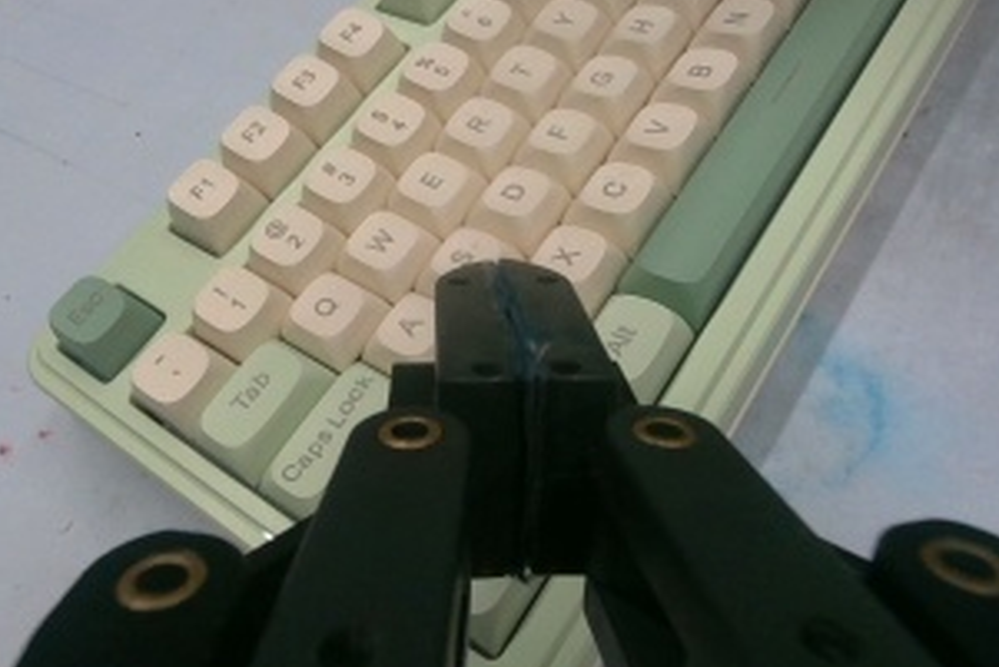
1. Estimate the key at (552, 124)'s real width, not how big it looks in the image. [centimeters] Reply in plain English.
From the image, the width of the key at (552, 124) is estimated at 1.5 centimeters.
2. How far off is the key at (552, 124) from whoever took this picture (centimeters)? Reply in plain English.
Relative to the camera, the key at (552, 124) sits at a depth of 16.1 centimeters.
